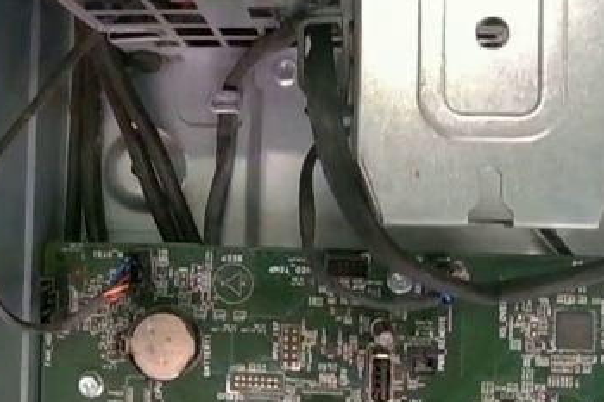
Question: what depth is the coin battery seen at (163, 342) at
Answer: 20.5 cm.

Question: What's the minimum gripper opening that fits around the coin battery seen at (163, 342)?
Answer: 2.2 cm.

